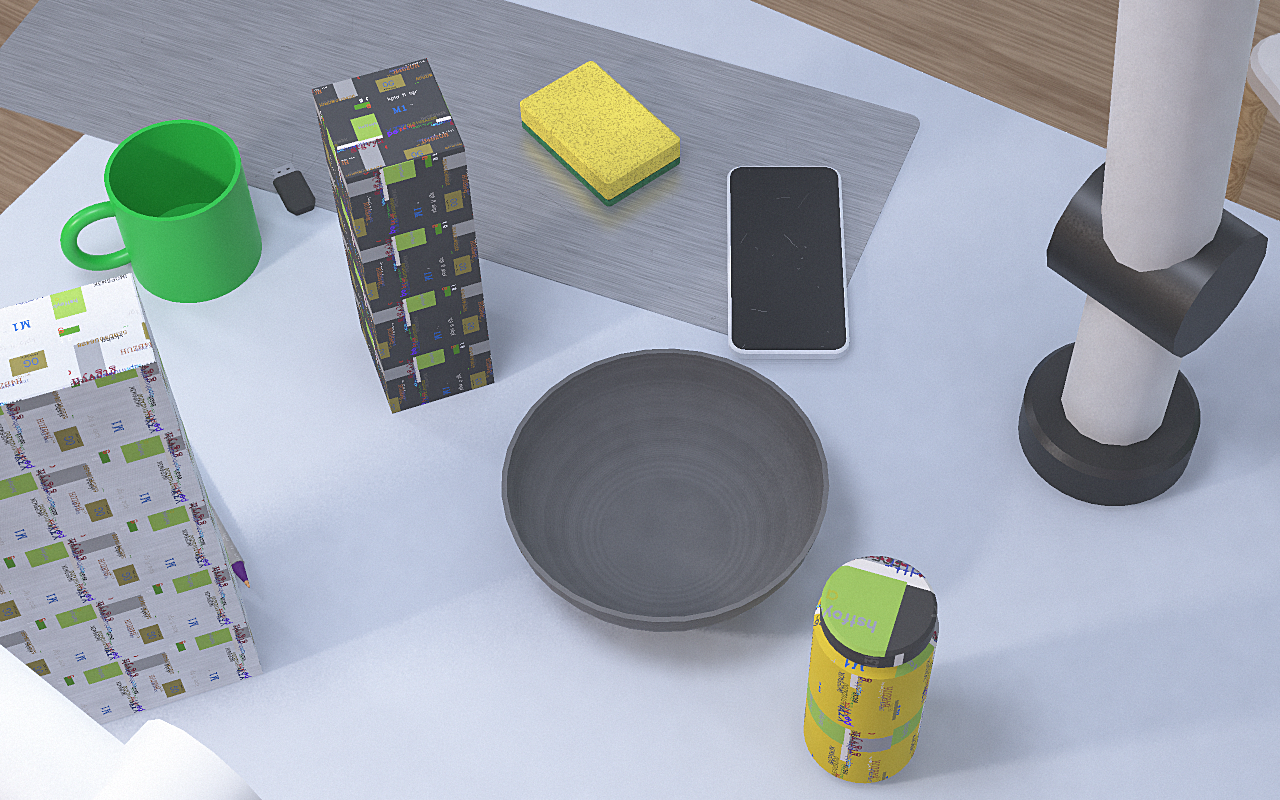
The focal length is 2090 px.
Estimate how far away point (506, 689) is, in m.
1.15
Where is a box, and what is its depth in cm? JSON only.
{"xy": [407, 231], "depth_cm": 113.5}
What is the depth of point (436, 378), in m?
1.25
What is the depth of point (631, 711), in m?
1.14
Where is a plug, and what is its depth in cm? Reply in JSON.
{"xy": [293, 190], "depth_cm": 135.3}
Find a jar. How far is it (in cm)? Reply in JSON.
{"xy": [870, 668], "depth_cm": 101.1}
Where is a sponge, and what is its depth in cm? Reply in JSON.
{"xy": [600, 133], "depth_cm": 135.4}
